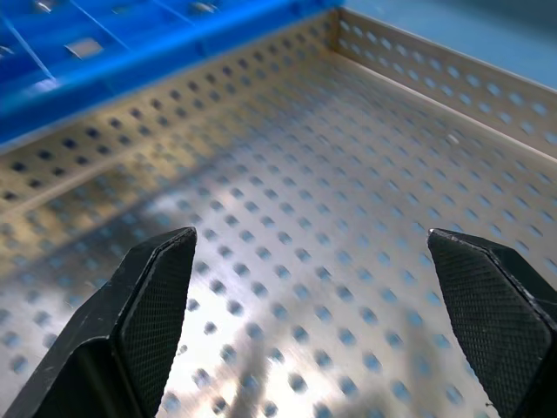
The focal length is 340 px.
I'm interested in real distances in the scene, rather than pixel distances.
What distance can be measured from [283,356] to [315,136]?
0.497 ft

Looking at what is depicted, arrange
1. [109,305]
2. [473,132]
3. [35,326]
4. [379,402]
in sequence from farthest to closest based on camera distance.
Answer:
[473,132]
[35,326]
[379,402]
[109,305]

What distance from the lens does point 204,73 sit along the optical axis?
247 mm

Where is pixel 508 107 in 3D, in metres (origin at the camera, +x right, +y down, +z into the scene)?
(0.157, -0.068, 0.226)

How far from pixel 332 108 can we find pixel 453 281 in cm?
20.2

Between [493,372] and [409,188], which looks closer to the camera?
[493,372]

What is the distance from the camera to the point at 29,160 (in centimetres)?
20.3

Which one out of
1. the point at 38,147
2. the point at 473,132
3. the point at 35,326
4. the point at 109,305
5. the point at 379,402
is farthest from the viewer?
the point at 473,132

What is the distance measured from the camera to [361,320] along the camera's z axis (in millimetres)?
165

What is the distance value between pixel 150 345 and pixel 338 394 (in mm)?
106

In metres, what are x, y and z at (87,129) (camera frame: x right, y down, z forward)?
(-0.117, -0.051, 0.215)

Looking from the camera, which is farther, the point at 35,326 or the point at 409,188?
the point at 409,188

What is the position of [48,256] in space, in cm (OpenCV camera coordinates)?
(-12.7, 2.6, 19.3)

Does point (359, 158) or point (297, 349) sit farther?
point (359, 158)

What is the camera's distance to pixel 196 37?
0.748 feet

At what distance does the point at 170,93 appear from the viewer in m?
0.238

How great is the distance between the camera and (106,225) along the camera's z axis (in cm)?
20.6

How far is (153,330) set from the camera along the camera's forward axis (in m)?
0.070

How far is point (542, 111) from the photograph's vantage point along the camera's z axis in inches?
8.38

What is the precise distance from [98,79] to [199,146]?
0.243ft

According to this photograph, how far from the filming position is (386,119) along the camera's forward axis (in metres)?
0.253

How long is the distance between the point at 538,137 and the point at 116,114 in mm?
274

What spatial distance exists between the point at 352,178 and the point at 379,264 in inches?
2.43
